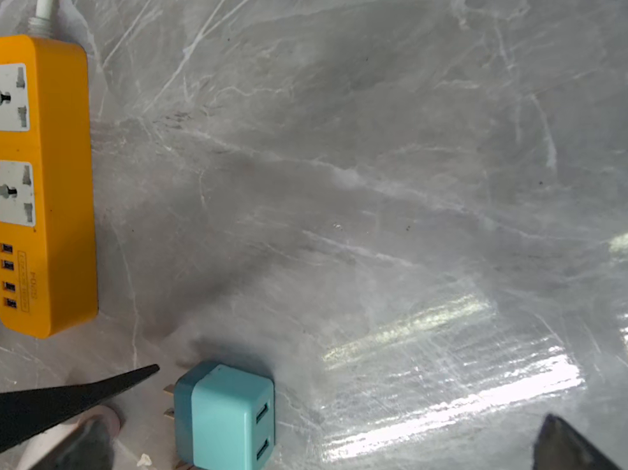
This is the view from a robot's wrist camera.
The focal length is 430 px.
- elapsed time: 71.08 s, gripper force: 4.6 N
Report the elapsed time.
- The elapsed time is 71.08 s.
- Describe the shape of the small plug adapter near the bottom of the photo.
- It is roughly a cube with rounded edges.
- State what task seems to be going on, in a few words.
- Picking up or plugging in an adapter
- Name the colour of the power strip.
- The power strip is orange-yellow.
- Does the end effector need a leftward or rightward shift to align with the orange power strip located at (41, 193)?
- Left
